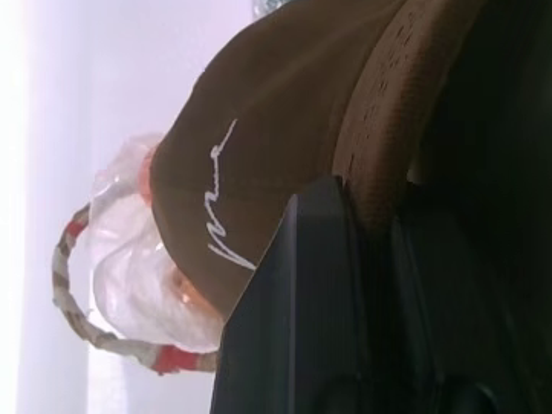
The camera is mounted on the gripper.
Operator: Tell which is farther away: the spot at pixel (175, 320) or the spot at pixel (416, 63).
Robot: Farther: the spot at pixel (175, 320)
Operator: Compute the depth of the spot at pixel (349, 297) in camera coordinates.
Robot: Maybe 2.6 inches.
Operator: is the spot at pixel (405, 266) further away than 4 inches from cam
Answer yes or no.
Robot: no
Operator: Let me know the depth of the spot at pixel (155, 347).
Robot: The spot at pixel (155, 347) sits about 19.7 inches away.
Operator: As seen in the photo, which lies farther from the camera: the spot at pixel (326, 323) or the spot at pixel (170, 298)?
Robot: The spot at pixel (170, 298) lies farther out.
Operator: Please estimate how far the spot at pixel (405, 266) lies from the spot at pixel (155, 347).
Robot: 18.0 inches or so.
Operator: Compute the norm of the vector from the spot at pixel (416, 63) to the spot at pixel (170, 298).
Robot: Roughly 16.9 inches.
